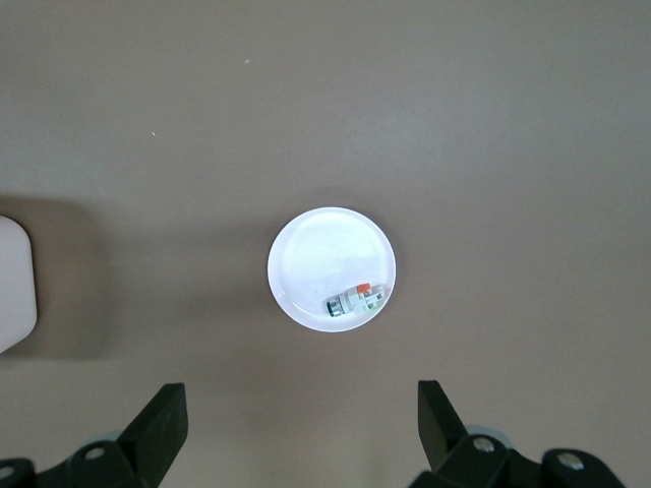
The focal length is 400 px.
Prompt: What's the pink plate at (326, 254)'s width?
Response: 186 mm

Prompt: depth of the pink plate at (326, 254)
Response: 576 mm

